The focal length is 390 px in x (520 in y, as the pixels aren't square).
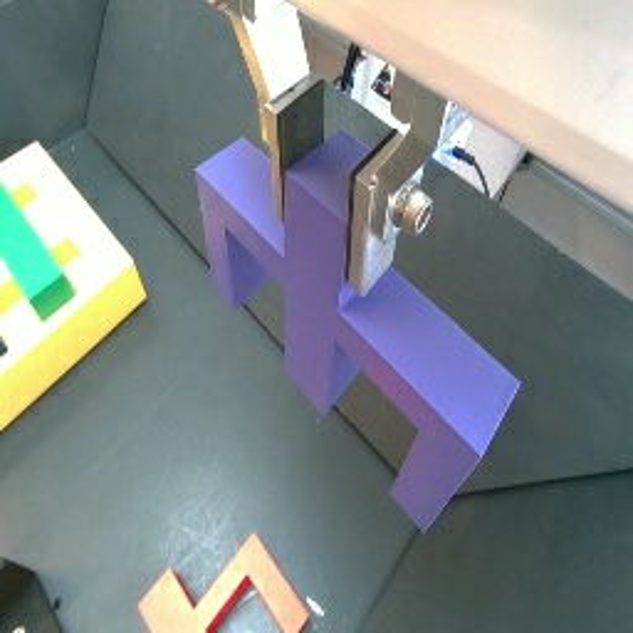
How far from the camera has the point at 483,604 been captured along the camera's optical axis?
0.930 feet

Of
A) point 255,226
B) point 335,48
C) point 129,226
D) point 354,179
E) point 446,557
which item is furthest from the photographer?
point 335,48

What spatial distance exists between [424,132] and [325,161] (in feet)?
0.147

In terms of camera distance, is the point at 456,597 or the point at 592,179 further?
the point at 456,597

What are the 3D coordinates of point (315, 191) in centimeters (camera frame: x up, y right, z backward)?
(3.3, 0.2, -13.5)

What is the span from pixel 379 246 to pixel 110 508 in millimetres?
350

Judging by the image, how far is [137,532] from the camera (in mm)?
354

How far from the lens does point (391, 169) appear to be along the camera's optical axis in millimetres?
113

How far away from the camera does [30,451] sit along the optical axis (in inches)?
15.10

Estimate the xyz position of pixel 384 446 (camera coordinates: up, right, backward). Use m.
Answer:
(-0.098, 0.075, -0.386)

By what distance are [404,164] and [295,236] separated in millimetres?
53

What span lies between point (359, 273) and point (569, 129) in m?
0.076

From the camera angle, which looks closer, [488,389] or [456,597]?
[488,389]

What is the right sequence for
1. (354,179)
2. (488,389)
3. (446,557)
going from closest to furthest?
1. (354,179)
2. (488,389)
3. (446,557)

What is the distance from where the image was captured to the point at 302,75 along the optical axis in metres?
0.134

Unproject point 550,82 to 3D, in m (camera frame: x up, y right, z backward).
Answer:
(0.028, 0.038, -0.061)

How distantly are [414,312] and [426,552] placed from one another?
249 millimetres

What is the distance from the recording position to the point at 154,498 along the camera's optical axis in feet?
1.209

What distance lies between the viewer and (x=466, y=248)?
0.338 metres

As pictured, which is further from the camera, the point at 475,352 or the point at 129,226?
the point at 129,226

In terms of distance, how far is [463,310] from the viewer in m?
0.343

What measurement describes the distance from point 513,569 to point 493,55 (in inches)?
12.27

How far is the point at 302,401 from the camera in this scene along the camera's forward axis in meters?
0.419
